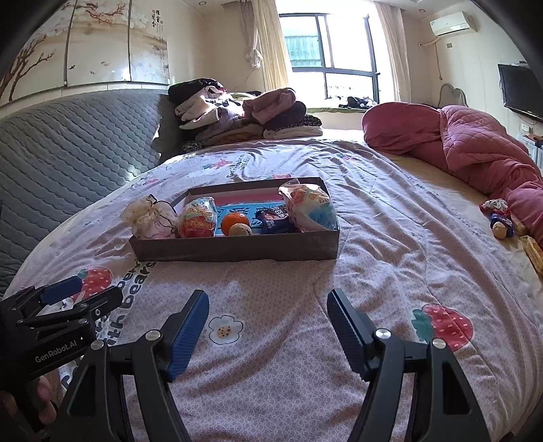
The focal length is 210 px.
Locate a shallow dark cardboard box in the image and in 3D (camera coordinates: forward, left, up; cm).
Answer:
[237, 250], at (24.6, 3.8, -1.5)

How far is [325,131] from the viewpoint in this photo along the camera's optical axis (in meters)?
1.340

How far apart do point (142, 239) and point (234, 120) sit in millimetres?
1277

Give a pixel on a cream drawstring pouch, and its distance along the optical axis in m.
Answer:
[149, 218], 0.280 m

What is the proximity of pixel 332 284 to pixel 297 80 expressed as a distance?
3.547m

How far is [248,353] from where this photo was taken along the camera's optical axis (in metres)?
0.149

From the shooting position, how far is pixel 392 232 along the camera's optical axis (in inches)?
10.01

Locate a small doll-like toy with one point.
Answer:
(500, 219)

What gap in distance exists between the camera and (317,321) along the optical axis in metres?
0.167

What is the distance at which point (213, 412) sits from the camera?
0.340 ft

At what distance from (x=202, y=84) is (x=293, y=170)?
1254mm

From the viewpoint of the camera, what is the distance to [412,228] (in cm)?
25.2

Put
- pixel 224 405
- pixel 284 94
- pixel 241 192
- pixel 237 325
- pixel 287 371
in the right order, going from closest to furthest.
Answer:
pixel 224 405 < pixel 287 371 < pixel 237 325 < pixel 241 192 < pixel 284 94

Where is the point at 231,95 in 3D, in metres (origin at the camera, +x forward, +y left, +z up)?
(1.563, 0.346, 1.302)

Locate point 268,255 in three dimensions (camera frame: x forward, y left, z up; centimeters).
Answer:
(24.4, 0.1, -2.1)

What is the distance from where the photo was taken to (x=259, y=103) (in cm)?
113.4

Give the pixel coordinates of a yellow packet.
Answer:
[534,252]

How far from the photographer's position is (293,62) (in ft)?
8.059

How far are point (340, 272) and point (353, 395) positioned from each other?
129mm

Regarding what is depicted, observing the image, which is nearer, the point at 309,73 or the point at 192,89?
the point at 192,89

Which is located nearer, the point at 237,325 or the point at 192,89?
the point at 237,325

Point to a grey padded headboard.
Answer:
(68, 142)

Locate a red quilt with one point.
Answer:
(475, 142)
